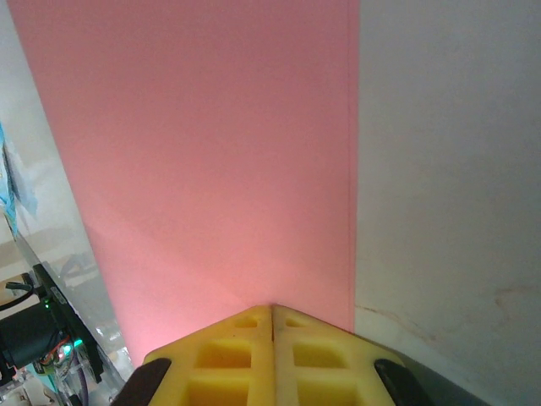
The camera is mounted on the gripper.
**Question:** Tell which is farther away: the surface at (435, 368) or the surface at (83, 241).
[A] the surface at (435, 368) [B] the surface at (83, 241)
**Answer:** B

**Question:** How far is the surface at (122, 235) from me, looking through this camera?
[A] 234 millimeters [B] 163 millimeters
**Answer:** B

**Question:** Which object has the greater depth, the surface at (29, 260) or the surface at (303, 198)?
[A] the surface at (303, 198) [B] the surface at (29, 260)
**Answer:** B

